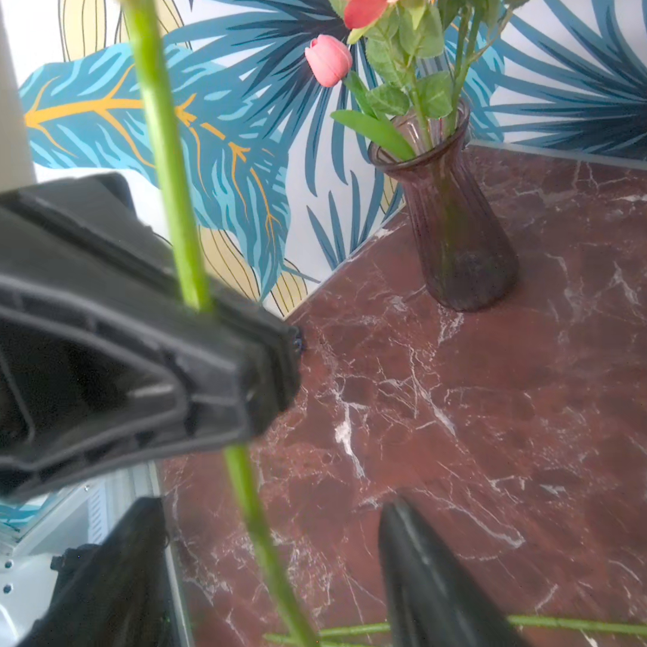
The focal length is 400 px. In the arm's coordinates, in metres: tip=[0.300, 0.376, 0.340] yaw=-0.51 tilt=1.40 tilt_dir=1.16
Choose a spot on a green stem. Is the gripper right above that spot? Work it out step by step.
Green stem: at (196, 290)
Where the gripper would land: (270, 516)
Gap right in the picture ≈ 0.017 m, ignoring height (the point only appears left of the landing spot because of the viewpoint)
Gap up in the picture ≈ 0.008 m
Picture right, in the arm's axes = (cos(yaw), sin(yaw)) = (cos(-0.51), sin(-0.51)) = (0.873, -0.488)
Picture up, in the arm's axes = (-sin(yaw), cos(yaw)) = (0.488, 0.873)
Move = gap right · picture right + gap up · picture up = 0.017 · (0.873, -0.488) + 0.008 · (0.488, 0.873) = (0.019, -0.001) m
Target = tip + move = (0.300, 0.376) + (0.019, -0.001) = (0.319, 0.375) m
Length of the move = √(0.019² + (-0.001)²) = 0.019 m
Lined up (within 0.02 m)? 0.019 < 0.02, so yes
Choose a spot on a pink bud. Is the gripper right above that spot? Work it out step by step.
Pink bud: at (327, 55)
Where the gripper would land: (270, 516)
Gap right in the picture ≈ 0.059 m
Gap up in the picture ≈ 0.382 m
Picture right, in the arm's axes = (cos(yaw), sin(yaw)) = (cos(-0.51), sin(-0.51)) = (0.873, -0.488)
Picture up, in the arm's axes = (-sin(yaw), cos(yaw)) = (0.488, 0.873)
Move = gap right · picture right + gap up · picture up = 0.059 · (0.873, -0.488) + 0.382 · (0.488, 0.873) = (0.238, 0.305) m
Target = tip + move = (0.300, 0.376) + (0.238, 0.305) = (0.538, 0.681) m
Length of the move = √(0.238² + 0.305²) = 0.387 m
Lined up (within 0.02 m)? 0.387 ≥ 0.02, so no
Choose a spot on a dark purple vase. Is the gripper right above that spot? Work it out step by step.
Dark purple vase: at (467, 253)
Where the gripper would land: (270, 516)
Gap right in the picture ≈ 0.112 m
Gap up in the picture ≈ 0.328 m
Picture right, in the arm's axes = (cos(yaw), sin(yaw)) = (cos(-0.51), sin(-0.51)) = (0.873, -0.488)
Picture up, in the arm's axes = (-sin(yaw), cos(yaw)) = (0.488, 0.873)
Move = gap right · picture right + gap up · picture up = 0.112 · (0.873, -0.488) + 0.328 · (0.488, 0.873) = (0.258, 0.232) m
Target = tip + move = (0.300, 0.376) + (0.258, 0.232) = (0.558, 0.608) m
Length of the move = √(0.258² + 0.232²) = 0.347 m
Lined up (within 0.02 m)? 0.347 ≥ 0.02, so no
